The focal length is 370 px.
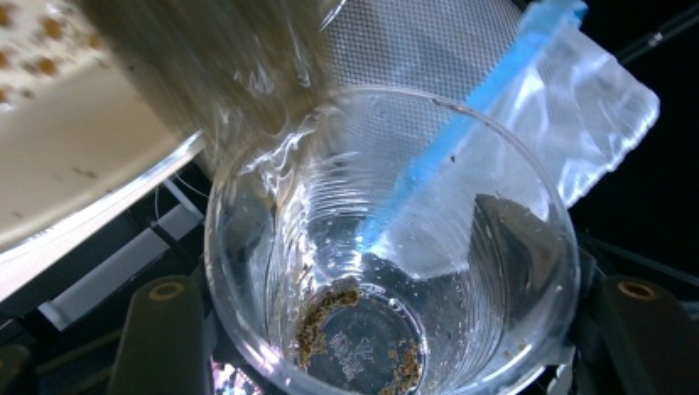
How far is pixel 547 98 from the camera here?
0.739 feet

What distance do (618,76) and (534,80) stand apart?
54 millimetres

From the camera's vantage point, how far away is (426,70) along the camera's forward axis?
25.8cm

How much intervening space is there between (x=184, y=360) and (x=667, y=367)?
6.6cm

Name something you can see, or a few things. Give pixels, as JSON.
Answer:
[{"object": "cup", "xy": [385, 272]}]

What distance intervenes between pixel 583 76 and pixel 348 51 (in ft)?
0.50

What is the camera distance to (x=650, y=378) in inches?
1.94

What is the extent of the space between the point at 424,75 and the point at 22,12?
22.5cm

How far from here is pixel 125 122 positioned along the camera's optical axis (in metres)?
0.21

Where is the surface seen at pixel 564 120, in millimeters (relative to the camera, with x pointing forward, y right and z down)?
(227, 133, -48)

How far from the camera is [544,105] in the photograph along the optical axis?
0.23m

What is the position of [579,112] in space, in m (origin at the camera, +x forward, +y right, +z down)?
(0.227, 0.143, -0.053)

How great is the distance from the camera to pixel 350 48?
259mm

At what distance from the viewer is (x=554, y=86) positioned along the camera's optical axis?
0.737ft

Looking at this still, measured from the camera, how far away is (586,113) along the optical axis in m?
0.23
